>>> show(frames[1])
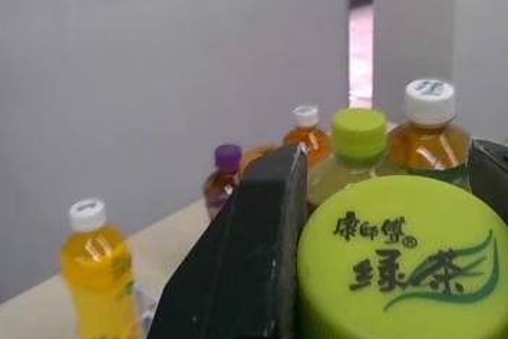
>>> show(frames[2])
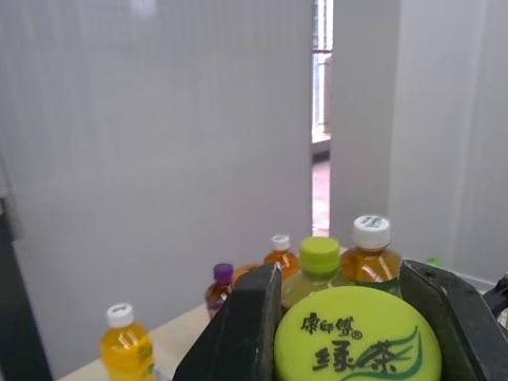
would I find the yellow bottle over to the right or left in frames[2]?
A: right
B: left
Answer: B
